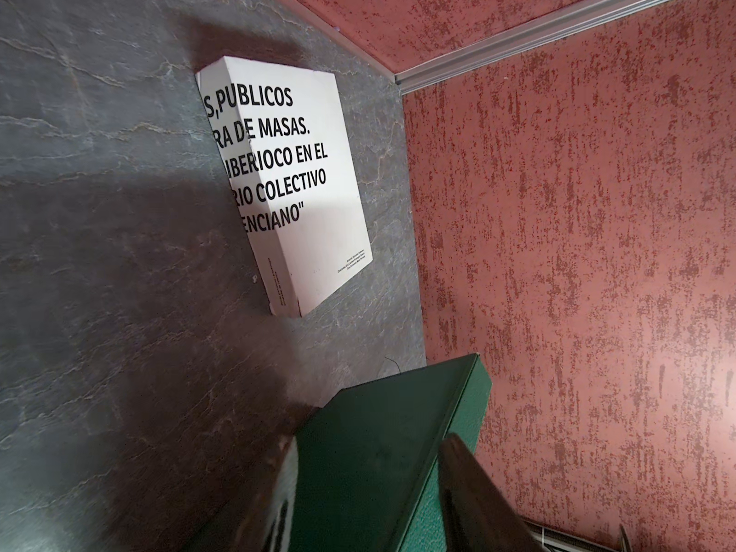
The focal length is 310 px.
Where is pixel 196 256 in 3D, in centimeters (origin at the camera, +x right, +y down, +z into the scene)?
(-14.6, -1.6, 26.3)

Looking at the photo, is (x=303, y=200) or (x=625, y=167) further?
(x=625, y=167)

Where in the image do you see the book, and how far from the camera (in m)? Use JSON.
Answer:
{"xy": [310, 200], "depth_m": 0.327}

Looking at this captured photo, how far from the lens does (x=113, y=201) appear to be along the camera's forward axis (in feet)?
0.698

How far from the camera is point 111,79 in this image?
212mm

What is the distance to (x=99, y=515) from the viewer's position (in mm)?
203

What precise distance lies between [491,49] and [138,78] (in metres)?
0.609

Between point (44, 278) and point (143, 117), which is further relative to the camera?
point (143, 117)

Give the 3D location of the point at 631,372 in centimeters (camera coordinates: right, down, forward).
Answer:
(51.7, 17.7, 61.2)

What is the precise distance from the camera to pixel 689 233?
529mm

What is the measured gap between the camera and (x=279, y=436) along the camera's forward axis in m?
0.339

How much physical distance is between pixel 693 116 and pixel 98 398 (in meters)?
0.825

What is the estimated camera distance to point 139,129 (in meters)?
0.227

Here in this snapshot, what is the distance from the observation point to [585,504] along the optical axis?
27.82 inches

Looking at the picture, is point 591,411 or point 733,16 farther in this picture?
point 591,411

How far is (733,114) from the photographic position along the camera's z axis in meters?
0.478

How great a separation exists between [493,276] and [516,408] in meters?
0.302

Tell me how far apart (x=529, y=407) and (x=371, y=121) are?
2.208 ft
